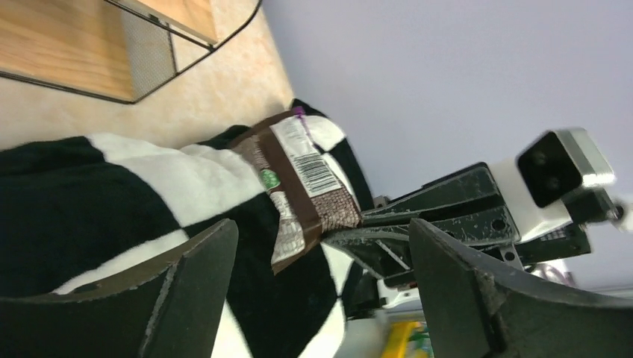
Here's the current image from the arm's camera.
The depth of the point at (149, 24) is 0.40 meters.
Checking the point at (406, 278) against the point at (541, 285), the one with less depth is the point at (541, 285).
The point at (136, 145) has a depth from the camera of 0.33 meters.
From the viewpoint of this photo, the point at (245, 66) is 0.70 meters away.
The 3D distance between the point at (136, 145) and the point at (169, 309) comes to 0.30 meters.
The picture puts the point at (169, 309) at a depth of 0.08 meters.
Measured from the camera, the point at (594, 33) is 0.64 meters away.
